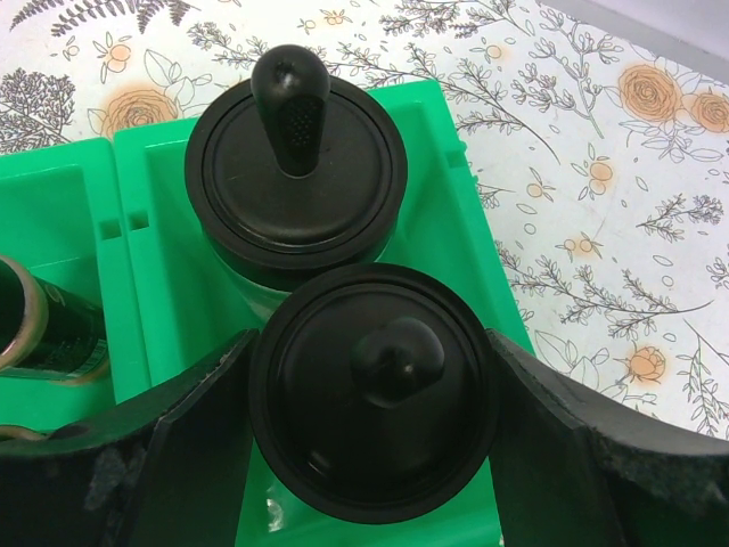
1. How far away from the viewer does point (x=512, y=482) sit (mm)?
around 107 millimetres
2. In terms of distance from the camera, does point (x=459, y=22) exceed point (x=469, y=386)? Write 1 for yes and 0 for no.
1
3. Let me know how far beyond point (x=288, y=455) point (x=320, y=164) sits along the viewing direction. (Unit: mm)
around 22 millimetres
